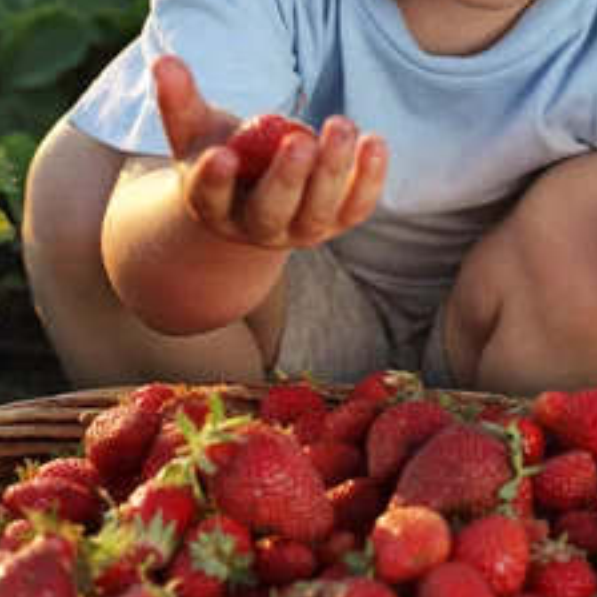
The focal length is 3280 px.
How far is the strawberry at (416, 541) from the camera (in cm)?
83.6
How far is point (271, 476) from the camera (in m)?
0.86
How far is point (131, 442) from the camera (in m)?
0.92
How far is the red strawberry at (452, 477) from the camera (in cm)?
87.2
